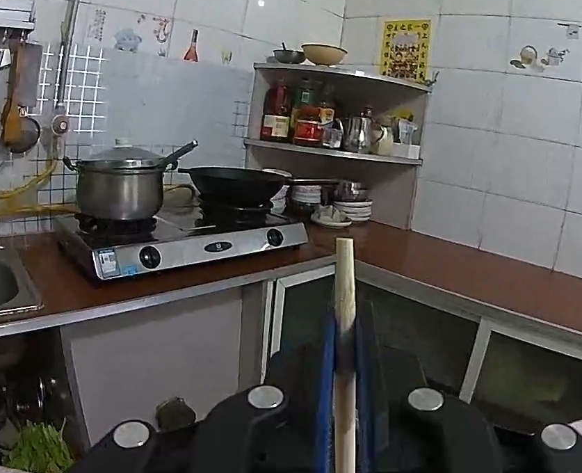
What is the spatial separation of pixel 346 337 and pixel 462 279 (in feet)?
4.151

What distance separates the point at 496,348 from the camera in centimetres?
107.9

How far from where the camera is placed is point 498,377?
3.576 feet

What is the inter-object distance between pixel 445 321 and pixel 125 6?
57.04 inches

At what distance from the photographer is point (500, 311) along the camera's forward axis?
1043 mm

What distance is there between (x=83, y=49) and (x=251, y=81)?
2.438ft

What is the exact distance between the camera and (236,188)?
4.235 ft

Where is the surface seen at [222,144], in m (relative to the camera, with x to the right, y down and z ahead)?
(-0.283, -0.368, 1.692)

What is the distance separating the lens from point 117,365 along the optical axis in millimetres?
954

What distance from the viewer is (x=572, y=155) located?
4.350ft

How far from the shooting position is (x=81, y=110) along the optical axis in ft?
4.001

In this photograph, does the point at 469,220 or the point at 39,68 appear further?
the point at 469,220

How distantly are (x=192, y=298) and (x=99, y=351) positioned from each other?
11.50 inches

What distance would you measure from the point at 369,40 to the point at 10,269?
5.870 feet

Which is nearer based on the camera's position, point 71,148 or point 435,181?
point 71,148

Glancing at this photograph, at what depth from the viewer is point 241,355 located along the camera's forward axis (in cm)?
130.5

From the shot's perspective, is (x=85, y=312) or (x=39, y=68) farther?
(x=39, y=68)

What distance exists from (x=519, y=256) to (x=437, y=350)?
604 mm

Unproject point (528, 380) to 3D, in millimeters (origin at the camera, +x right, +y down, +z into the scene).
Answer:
(664, 426, 1038)

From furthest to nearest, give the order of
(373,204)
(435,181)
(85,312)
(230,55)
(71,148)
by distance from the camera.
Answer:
(373,204) → (435,181) → (230,55) → (71,148) → (85,312)

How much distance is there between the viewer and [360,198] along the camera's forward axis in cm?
190.5

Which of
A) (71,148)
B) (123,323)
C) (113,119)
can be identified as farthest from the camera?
(113,119)

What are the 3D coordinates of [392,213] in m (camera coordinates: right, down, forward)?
(0.464, -0.106, 1.922)
